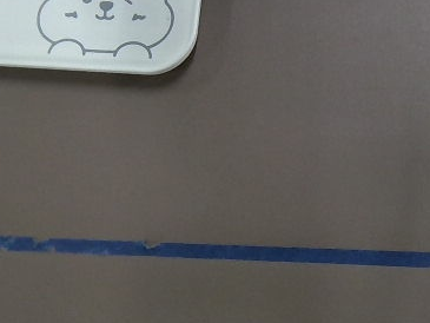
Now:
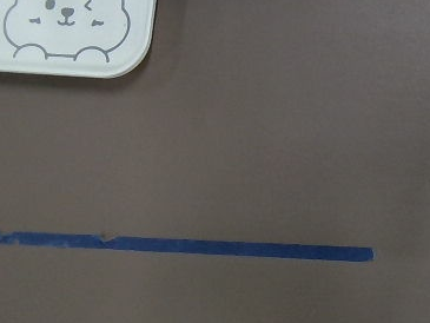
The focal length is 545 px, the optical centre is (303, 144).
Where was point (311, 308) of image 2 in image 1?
[373, 317]
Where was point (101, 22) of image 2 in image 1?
[143, 17]
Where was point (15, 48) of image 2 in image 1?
[50, 44]
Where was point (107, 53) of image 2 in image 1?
[150, 49]
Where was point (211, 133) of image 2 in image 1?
[262, 133]
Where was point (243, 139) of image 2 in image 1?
[296, 139]
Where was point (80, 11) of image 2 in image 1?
[120, 4]
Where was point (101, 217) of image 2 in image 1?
[145, 222]
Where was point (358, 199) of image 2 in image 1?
[420, 201]
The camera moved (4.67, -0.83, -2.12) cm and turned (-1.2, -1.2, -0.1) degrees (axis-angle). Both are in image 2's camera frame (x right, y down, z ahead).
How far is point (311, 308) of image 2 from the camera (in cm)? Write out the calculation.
In image 1: (373, 317)
Lens distortion: small
Without the rotation = (373, 317) rotated by (1.2, 1.2, 0.1) degrees = (384, 305)
Shift in x = 384 - 311 = 73 px
Pixels from centre = 384 - 303 = 81 px
Depth = (focal length * move right - pixels from centre * move ahead) / shift = (545 * 4.67 - 81 * (-2.12)) / 73 = (2545.15 - (-171.72)) / 73 = 2716.87 / 73 = 37.2 cm
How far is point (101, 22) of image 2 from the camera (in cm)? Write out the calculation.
In image 1: (143, 17)
Lens distortion: small
Without the rotation = (143, 17) rotated by (1.2, 1.2, 0.1) degrees = (155, 5)
Shift in x = 155 - 101 = 54 px
Pixels from centre = 155 - 303 = -148 px
Depth = (focal length * move right - pixels from centre * move ahead) / shift = (545 * 4.67 - (-148) * (-2.12)) / 54 = (2545.15 - 313.76) / 54 = 2231.39 / 54 = 41.3 cm
